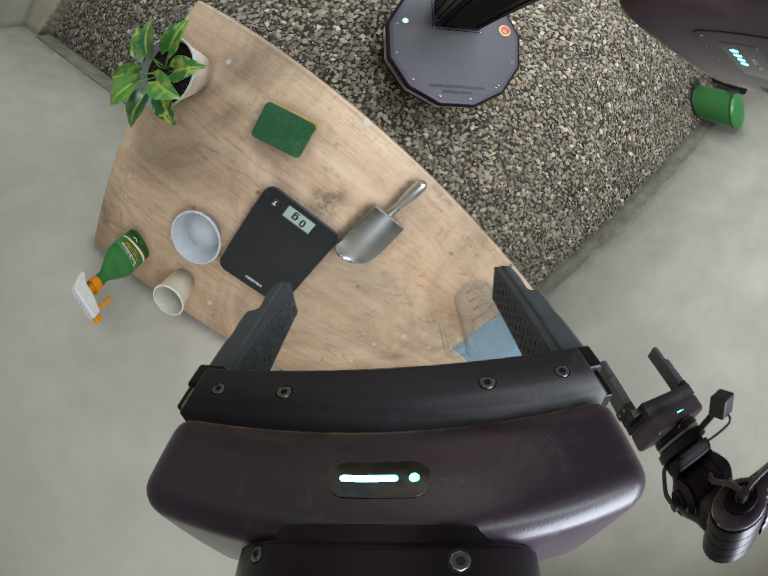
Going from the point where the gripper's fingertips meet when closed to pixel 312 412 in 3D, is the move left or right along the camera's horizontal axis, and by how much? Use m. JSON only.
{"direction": "left", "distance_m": 0.021}

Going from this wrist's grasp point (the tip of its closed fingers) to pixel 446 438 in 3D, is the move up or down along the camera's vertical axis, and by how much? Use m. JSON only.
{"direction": "down", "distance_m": 0.029}

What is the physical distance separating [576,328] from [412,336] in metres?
1.176

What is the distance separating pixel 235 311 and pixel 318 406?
688 millimetres

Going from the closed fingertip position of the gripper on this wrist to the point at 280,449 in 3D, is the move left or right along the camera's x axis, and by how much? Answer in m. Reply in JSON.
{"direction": "left", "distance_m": 0.026}

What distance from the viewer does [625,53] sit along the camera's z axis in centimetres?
92.9

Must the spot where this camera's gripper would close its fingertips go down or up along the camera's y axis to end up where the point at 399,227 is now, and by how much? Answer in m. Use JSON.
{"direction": "up", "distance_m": 0.113}

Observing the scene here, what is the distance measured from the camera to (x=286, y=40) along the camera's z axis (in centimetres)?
95.7

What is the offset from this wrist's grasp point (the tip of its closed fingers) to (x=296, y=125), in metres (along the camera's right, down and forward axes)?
(-0.144, -0.260, 0.258)

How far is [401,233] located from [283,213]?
22.6 cm

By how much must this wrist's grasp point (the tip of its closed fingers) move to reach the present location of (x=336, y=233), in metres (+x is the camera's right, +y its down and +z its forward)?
(-0.093, -0.102, 0.389)

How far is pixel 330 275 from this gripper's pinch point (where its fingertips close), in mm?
475

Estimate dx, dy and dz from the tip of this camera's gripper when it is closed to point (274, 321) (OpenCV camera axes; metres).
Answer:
(-0.057, 0.015, -0.026)

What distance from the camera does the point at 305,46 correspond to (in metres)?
0.992

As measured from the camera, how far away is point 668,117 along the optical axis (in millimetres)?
1104

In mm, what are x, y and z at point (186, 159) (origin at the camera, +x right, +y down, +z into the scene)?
(-374, -244, 456)

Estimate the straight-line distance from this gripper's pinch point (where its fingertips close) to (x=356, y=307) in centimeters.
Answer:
51.8

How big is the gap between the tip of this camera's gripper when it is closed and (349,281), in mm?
478

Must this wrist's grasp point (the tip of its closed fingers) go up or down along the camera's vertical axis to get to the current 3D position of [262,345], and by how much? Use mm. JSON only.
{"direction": "down", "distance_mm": 24}

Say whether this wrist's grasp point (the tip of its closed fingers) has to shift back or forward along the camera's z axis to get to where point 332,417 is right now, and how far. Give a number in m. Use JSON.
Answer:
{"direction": "back", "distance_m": 0.100}
